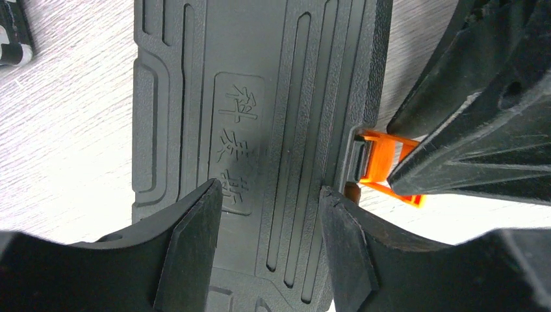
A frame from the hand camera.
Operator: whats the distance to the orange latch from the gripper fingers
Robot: Distance is 3.0 inches.
